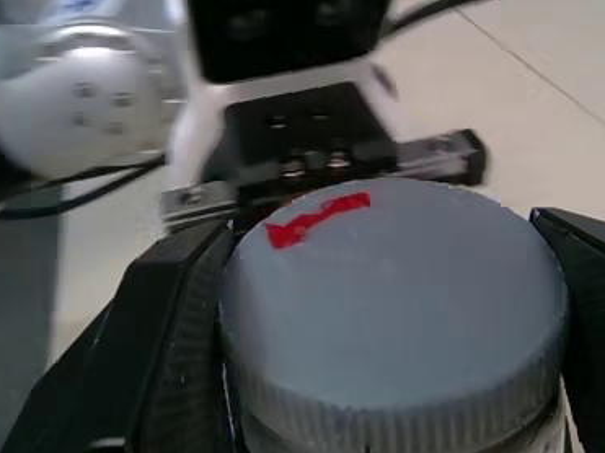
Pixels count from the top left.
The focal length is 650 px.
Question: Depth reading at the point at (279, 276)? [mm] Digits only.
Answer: 90

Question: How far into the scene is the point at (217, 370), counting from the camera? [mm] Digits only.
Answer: 89

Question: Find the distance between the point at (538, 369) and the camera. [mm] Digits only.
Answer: 76

